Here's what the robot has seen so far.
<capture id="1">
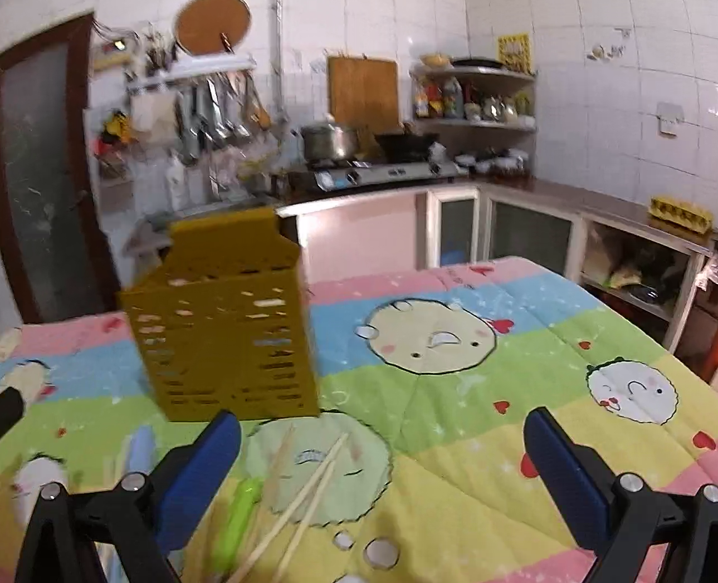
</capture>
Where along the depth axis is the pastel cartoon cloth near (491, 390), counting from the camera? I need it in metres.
0.28
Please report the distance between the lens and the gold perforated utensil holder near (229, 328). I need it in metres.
0.25
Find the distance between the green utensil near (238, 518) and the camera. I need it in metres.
0.19
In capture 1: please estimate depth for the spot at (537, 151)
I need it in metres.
1.74
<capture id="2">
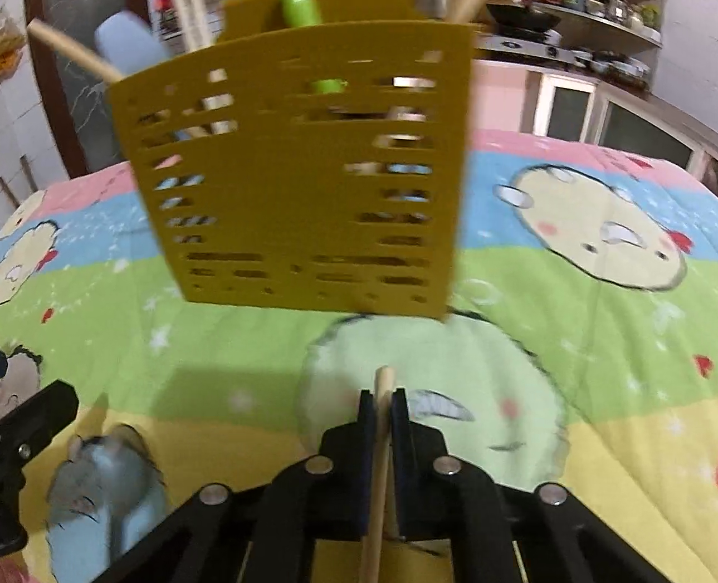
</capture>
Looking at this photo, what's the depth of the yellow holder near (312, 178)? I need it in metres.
0.13
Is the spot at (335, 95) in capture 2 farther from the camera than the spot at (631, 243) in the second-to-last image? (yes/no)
No
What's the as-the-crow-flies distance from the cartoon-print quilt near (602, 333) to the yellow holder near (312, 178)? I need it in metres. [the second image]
0.16
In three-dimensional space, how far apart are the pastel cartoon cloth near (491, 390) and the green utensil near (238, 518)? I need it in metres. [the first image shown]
0.23
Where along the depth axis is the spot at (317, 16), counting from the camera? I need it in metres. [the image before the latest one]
1.37
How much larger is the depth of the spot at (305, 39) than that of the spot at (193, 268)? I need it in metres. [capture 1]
1.10
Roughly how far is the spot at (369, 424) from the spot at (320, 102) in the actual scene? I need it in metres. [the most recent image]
0.11
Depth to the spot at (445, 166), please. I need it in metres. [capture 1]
1.50
